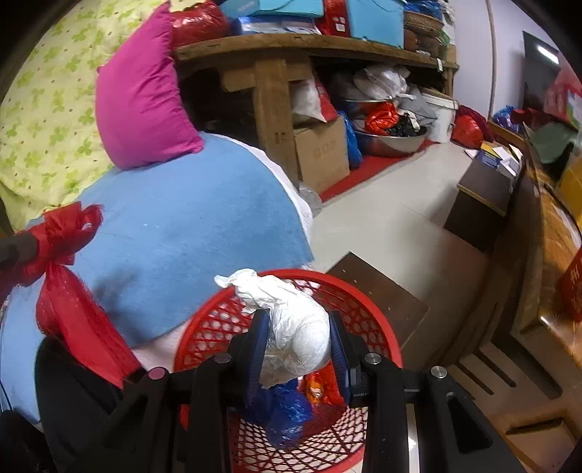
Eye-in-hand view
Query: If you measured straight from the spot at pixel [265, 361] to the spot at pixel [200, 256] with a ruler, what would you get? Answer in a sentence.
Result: distance from the spot at pixel [265, 361] to the spot at pixel [200, 256] is roughly 18.0 cm
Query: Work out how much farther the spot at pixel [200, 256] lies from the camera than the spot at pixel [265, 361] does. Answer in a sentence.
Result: From the camera, the spot at pixel [200, 256] is more distant than the spot at pixel [265, 361] by 14.2 cm.
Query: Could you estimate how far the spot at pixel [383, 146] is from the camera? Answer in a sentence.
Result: Judging by eye, the spot at pixel [383, 146] is 101.3 cm from the camera.
